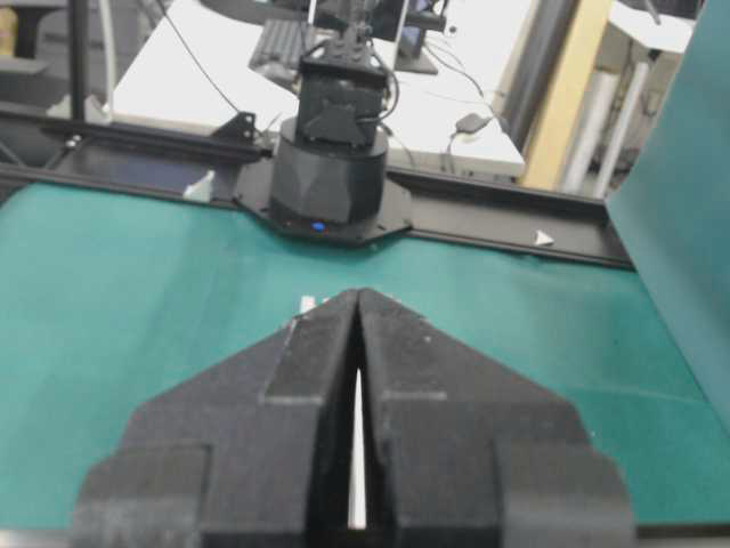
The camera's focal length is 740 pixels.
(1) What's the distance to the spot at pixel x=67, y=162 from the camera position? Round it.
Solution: 77 centimetres
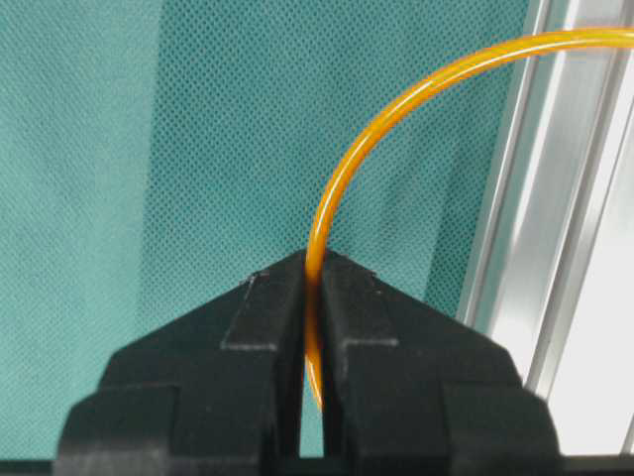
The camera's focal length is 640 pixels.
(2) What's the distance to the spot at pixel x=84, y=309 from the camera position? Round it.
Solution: 19 centimetres
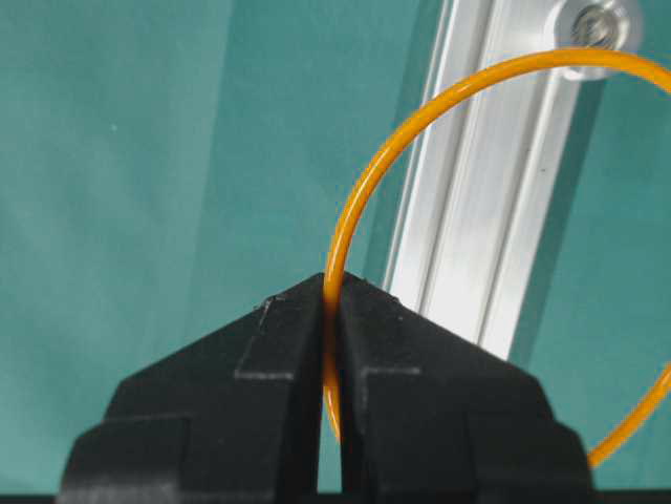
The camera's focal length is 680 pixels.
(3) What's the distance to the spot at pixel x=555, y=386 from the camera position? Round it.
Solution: 35 centimetres
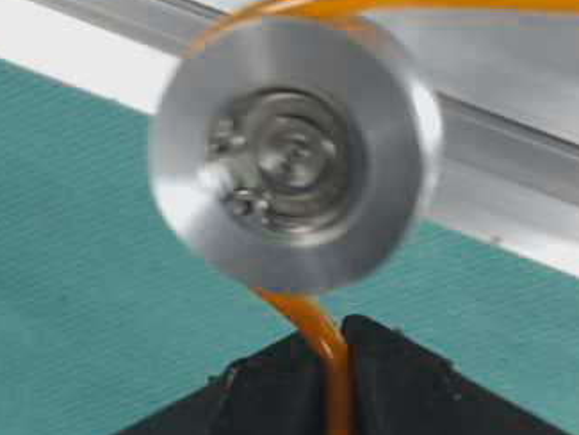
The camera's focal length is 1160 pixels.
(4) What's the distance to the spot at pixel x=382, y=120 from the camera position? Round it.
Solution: 14 centimetres
